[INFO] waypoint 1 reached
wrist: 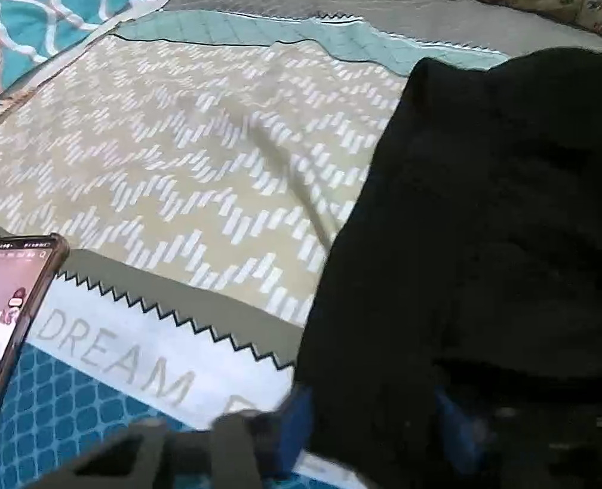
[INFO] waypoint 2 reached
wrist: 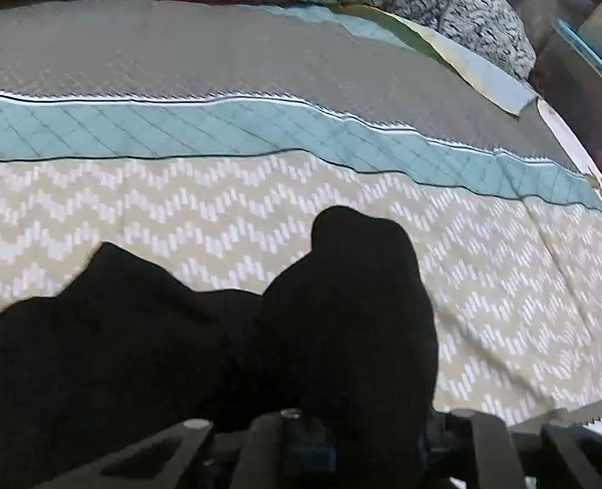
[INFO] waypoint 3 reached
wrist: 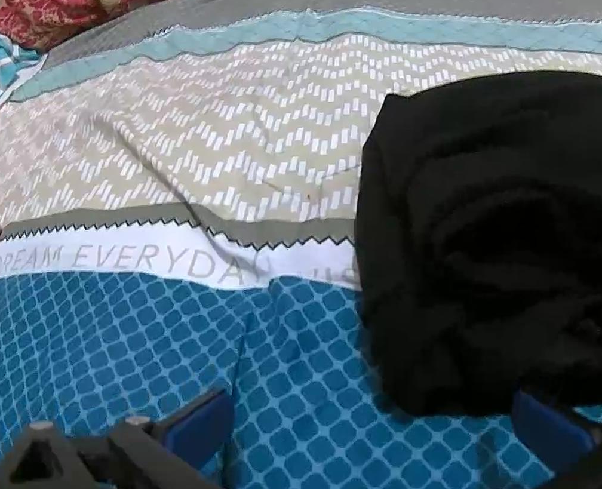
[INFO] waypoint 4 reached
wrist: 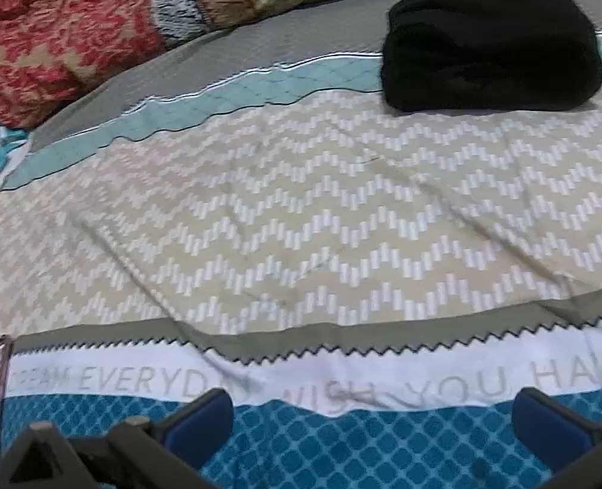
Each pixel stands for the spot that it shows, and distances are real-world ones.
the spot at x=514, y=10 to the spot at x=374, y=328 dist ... 31.2 centimeters
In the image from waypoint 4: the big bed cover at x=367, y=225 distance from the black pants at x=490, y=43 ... 18.7 centimeters
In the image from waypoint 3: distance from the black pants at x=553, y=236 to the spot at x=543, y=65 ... 31.9 centimeters
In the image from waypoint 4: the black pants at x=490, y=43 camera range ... 31.6 centimeters
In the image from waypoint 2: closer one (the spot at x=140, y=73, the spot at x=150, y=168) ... The spot at x=150, y=168
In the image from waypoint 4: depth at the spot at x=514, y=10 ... 33.0 centimeters
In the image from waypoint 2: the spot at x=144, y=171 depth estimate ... 34.5 centimeters
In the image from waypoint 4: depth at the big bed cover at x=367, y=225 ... 30.4 centimeters
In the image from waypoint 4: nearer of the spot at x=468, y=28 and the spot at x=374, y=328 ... The spot at x=374, y=328
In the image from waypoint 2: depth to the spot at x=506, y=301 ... 36.5 centimeters
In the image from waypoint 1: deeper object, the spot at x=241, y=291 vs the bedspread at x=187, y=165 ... The bedspread at x=187, y=165
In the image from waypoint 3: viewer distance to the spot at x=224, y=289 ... 24.3 centimeters
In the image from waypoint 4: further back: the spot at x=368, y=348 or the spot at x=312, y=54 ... The spot at x=312, y=54
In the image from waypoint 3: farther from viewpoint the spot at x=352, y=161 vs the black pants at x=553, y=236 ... The spot at x=352, y=161
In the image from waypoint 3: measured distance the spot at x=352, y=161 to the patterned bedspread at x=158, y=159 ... 14.2 centimeters
